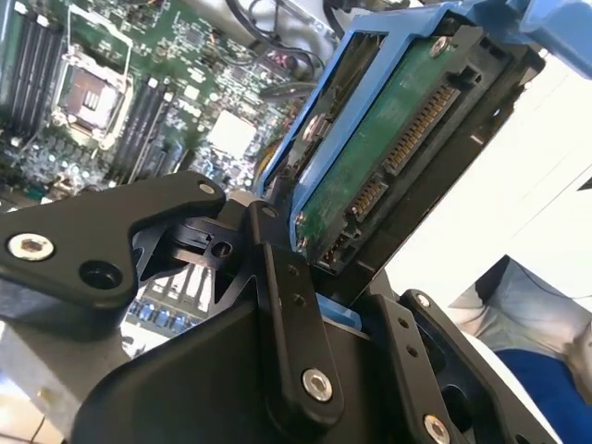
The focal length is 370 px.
Q: For this image, determine the depth of the spot at column 420, row 150.
[A] 2.4 centimeters
[B] 9.5 centimeters
[C] 4.7 centimeters
[D] 19.1 centimeters
A: [B] 9.5 centimeters
Q: Quick one: the spot at column 397, row 189 or the spot at column 96, row 64, which is farther out from the camera?
[A] the spot at column 96, row 64
[B] the spot at column 397, row 189
A: [A] the spot at column 96, row 64
Q: Which one is less deep in the scene, the spot at column 154, row 333 or the spot at column 419, row 240?
[A] the spot at column 419, row 240
[B] the spot at column 154, row 333
A: [B] the spot at column 154, row 333
Q: What depth would a depth sensor at the camera report for the spot at column 257, row 132?
[A] 88.2 centimeters
[B] 45.3 centimeters
A: [B] 45.3 centimeters
Q: What's the distance to the spot at column 158, row 202 from the camera position?
[A] 9.4 centimeters
[B] 18.3 centimeters
A: [A] 9.4 centimeters
